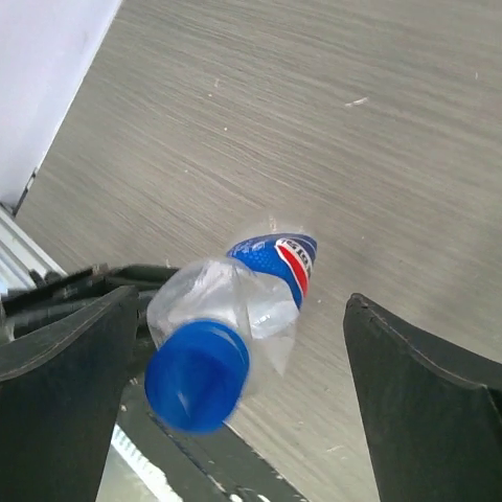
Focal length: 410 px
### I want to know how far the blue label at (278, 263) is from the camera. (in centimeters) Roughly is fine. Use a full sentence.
The range from the camera to the blue label at (278, 263) is 21 centimeters.

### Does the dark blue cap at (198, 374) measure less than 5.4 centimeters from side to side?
Yep

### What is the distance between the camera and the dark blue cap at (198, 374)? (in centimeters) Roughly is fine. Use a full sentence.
In camera coordinates, the dark blue cap at (198, 374) has a depth of 12 centimeters.

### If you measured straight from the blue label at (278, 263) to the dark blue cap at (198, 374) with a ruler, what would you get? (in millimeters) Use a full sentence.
As the crow flies, the blue label at (278, 263) to the dark blue cap at (198, 374) is 97 millimeters.

